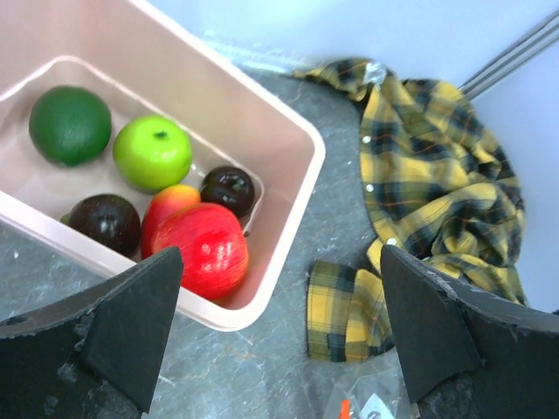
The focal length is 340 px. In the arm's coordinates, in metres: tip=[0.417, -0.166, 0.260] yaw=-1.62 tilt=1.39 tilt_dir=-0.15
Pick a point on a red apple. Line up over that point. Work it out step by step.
Red apple: at (206, 231)
Spot straight below the gripper: (209, 300)
Gap right in the picture ≈ -0.005 m
Gap up in the picture ≈ 0.054 m
Picture right, in the arm's axes = (cos(yaw), sin(yaw)) = (cos(-1.62), sin(-1.62)) = (-0.049, -0.999)
Picture up, in the arm's axes = (-sin(yaw), cos(yaw)) = (0.999, -0.049)
Move = gap right · picture right + gap up · picture up = -0.005 · (-0.049, -0.999) + 0.054 · (0.999, -0.049) = (0.054, 0.002) m
Target = tip + move = (0.417, -0.166) + (0.054, 0.002) = (0.471, -0.164) m
Length of the move = √(0.054² + 0.002²) = 0.054 m
Lined up already (within 0.02 m)? 0.054 ≥ 0.02, so no
